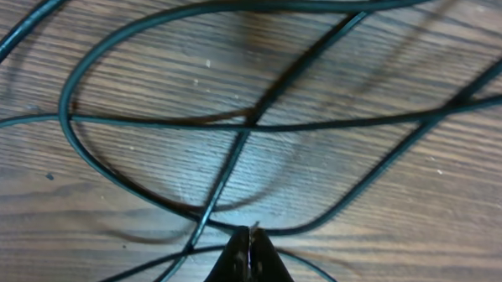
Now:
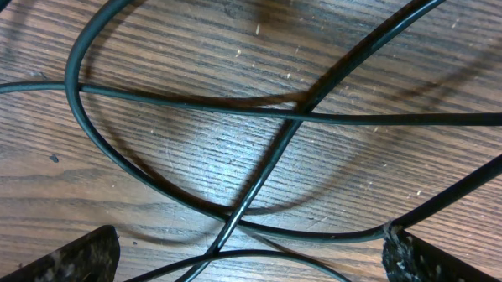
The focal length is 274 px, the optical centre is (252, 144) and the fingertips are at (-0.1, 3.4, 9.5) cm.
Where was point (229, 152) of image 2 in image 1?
[197, 161]
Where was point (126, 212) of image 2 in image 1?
[115, 219]
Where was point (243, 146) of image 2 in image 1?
[208, 155]
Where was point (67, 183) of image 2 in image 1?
[62, 197]
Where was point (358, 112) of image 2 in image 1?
[296, 121]
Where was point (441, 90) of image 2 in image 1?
[355, 100]
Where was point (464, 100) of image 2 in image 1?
[372, 107]
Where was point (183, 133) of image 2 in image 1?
[157, 148]
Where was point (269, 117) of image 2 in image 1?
[225, 131]
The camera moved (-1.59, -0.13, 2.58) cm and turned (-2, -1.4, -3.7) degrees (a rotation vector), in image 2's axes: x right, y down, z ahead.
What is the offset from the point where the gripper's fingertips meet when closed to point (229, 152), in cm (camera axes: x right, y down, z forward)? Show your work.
Match in image 1: (197, 161)
Lens distortion: small
Without the rotation = (197, 161) rotated by (2, 1.4, 3.7) degrees = (203, 148)
Disparity in x = 203 - 229 = -26 px
Pixels from centre = 203 - 252 = -49 px
Depth = (focal length * move right - pixels from centre * move ahead) / disparity = (274 * (-1.59) - (-49) * 2.58) / (-26) = (-435.66 - (-126.42)) / (-26) = -309.24 / (-26) = 11.9 cm
Right of the camera = (x - centre x) * depth / focal length = (229 - 252) * 11.9 / 274 = -1.0 cm
Down from the camera = (y - centre y) * depth / focal length = (152 - 144) * 11.9 / 274 = 0.3 cm
Offset = (right, down, depth) - fingertips = (-1.0, 0.3, 11.9) - (-0.1, 3.4, 9.5) = (-0.9, -3.1, 2.4) cm
Between the fingers? no
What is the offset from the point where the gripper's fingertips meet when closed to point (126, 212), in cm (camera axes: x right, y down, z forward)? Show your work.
Match in image 1: (115, 219)
Lens distortion: small
Without the rotation = (115, 219) rotated by (2, 1.4, 3.7) degrees = (120, 199)
Disparity in y = 199 - 212 = -13 px
Pixels from centre = 199 - 144 = 55 px
Depth = (focal length * move down - pixels from centre * move ahead) / disparity = (274 * (-0.13) - 55 * 2.58) / (-13) = (-35.62 - 141.9) / (-13) = -177.52 / (-13) = 13.7 cm
Right of the camera = (x - centre x) * depth / focal length = (126 - 252) * 13.7 / 274 = -6.3 cm
Down from the camera = (y - centre y) * depth / focal length = (212 - 144) * 13.7 / 274 = 3.4 cm
Offset = (right, down, depth) - fingertips = (-6.3, 3.4, 13.7) - (-0.1, 3.4, 9.5) = (-6.2, 0.0, 4.2) cm
Between the fingers? no
